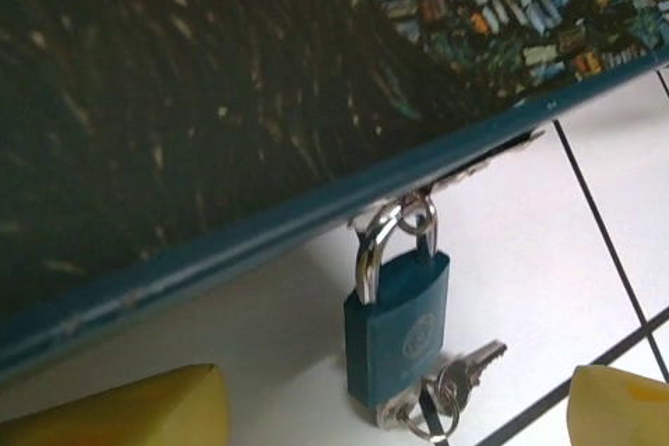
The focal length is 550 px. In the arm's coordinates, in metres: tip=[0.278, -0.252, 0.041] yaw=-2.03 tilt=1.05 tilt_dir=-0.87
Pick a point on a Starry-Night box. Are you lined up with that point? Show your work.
Starry-Night box: pixel (155, 62)
Spot straight below the gripper: (311, 405)
Error right in the picture ~ -0.053 m
Error up in the picture ~ 0.021 m
Picture right, in the arm's axes = (cos(yaw), sin(yaw)) = (cos(-2.03), sin(-2.03)) = (-0.443, -0.896)
Picture up, in the arm's axes = (-sin(yaw), cos(yaw)) = (0.896, -0.443)
Move = error right * picture right + error up * picture up = -0.053 * (-0.443, -0.896) + 0.021 * (0.896, -0.443) = (0.042, 0.038) m
New position = tip + move = (0.278, -0.252) + (0.042, 0.038) = (0.320, -0.214) m
Length of the move = sqrt(0.042**2 + 0.038**2) = 0.057 m
Lined up (within 0.02 m)? 0.057 >= 0.02, so no
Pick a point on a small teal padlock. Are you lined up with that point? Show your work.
Small teal padlock: pixel (395, 334)
Spot straight below the gripper: (311, 405)
Error right in the picture ~ 0.005 m
Error up in the picture ~ 0.011 m
Picture right, in the arm's axes = (cos(yaw), sin(yaw)) = (cos(-2.03), sin(-2.03)) = (-0.443, -0.896)
Picture up, in the arm's axes = (-sin(yaw), cos(yaw)) = (0.896, -0.443)
Move = error right * picture right + error up * picture up = 0.005 * (-0.443, -0.896) + 0.011 * (0.896, -0.443) = (0.008, -0.009) m
New position = tip + move = (0.278, -0.252) + (0.008, -0.009) = (0.286, -0.261) m
Length of the move = sqrt(0.008**2 + (-0.009)**2) = 0.012 m
Lined up (within 0.02 m)? 0.012 < 0.02, so yes
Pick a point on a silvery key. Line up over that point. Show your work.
Silvery key: pixel (474, 367)
Spot straight below the gripper: (311, 405)
Error right in the picture ~ 0.047 m
Error up in the picture ~ 0.012 m
Picture right, in the arm's axes = (cos(yaw), sin(yaw)) = (cos(-2.03), sin(-2.03)) = (-0.443, -0.896)
Picture up, in the arm's axes = (-sin(yaw), cos(yaw)) = (0.896, -0.443)
Move = error right * picture right + error up * picture up = 0.047 * (-0.443, -0.896) + 0.012 * (0.896, -0.443) = (-0.010, -0.047) m
New position = tip + move = (0.278, -0.252) + (-0.010, -0.047) = (0.268, -0.299) m
Length of the move = sqrt((-0.010)**2 + (-0.047)**2) = 0.048 m
Lined up already (within 0.02 m)? 0.048 >= 0.02, so no
